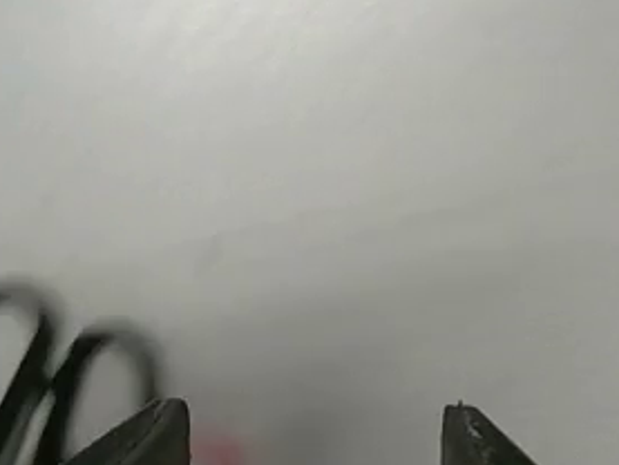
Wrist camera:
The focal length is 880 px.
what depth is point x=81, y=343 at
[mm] 253 millimetres
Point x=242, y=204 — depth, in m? 0.252 metres
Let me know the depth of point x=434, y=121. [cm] 25.1 centimetres
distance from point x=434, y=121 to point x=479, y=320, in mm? 59 millimetres
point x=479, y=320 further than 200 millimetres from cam Yes
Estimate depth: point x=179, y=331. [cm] 25.6 centimetres
